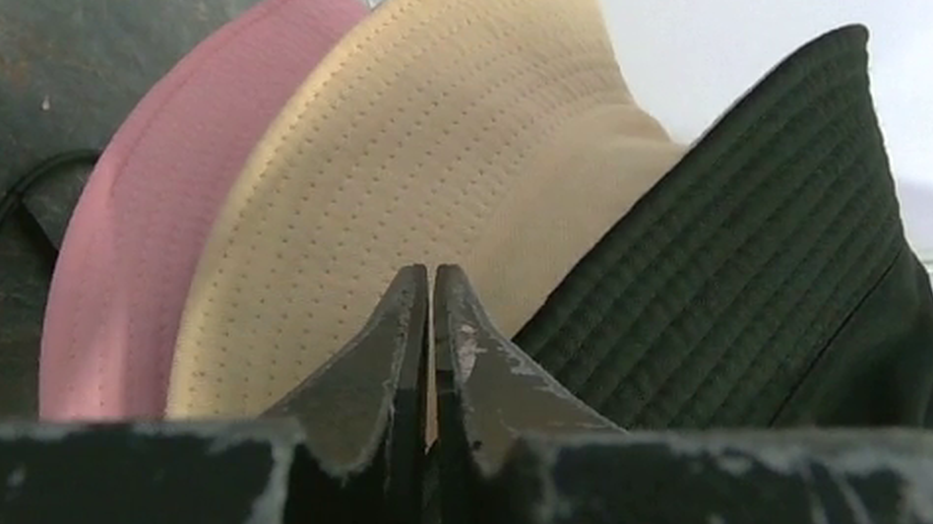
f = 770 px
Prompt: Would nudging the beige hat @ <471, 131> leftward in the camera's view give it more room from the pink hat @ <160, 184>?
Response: No.

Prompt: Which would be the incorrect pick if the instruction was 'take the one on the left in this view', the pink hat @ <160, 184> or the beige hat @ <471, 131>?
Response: The beige hat.

